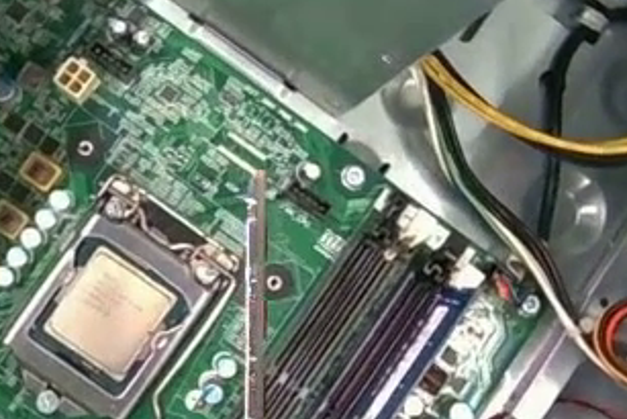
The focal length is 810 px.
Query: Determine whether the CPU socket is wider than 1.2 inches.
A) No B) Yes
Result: B)
